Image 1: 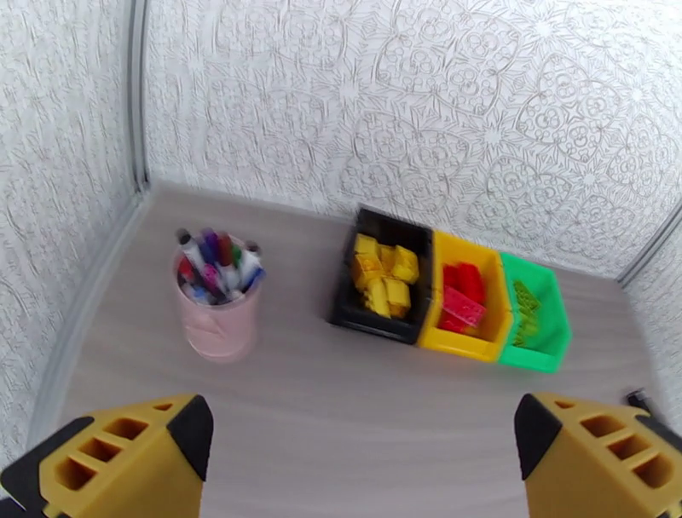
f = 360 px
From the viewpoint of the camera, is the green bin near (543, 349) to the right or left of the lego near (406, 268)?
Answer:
right
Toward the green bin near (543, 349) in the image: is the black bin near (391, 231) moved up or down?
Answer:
down
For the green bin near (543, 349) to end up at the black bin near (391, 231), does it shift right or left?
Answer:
left
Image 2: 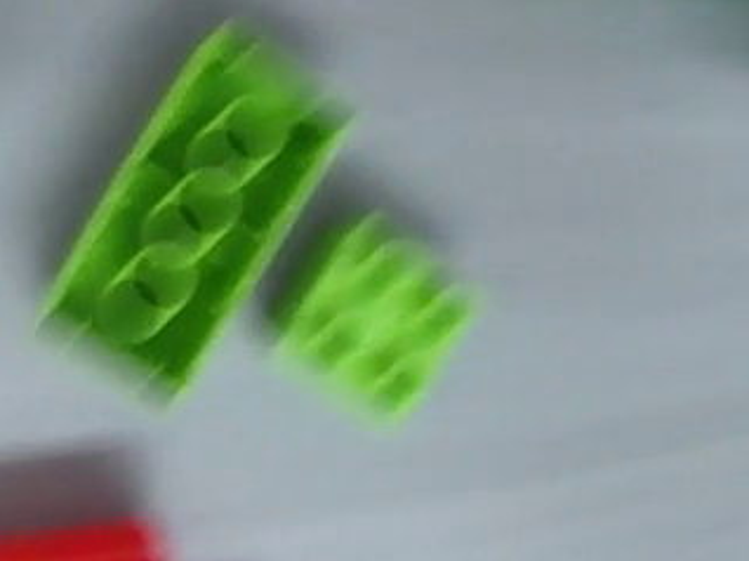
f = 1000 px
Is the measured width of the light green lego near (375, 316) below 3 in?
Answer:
Yep
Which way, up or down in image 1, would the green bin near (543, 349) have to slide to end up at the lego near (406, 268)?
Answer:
up
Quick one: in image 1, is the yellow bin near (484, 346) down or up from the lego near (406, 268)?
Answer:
down
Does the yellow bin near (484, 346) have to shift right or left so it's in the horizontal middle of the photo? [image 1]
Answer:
left
